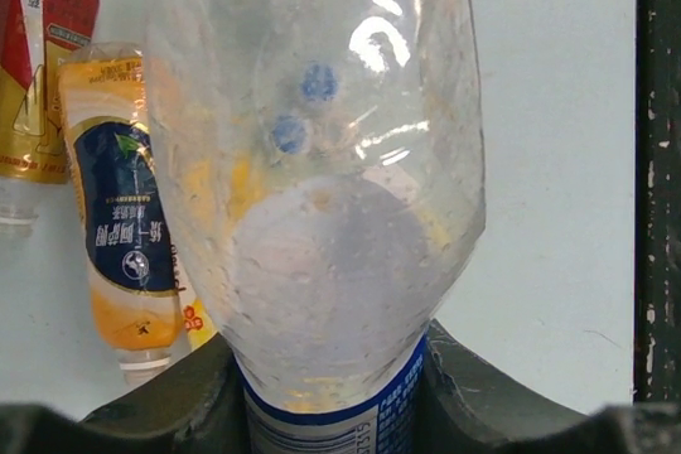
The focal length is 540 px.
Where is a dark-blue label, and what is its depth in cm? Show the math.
Pixel: (129, 245)
Opposite edges: (110, 121), (135, 290)
Size in the image = sqrt((135 - 110)^2 + (290 - 121)^2) = 171 px
Actual size: about 10.3 cm
Distance from the camera = focal length * actual size / size in the image = 540 * 10.3 / 171 = 32.5 cm
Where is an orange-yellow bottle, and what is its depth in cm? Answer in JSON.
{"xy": [100, 76], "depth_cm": 32.9}
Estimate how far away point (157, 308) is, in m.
0.326
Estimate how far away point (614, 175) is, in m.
0.306
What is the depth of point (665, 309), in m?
0.300
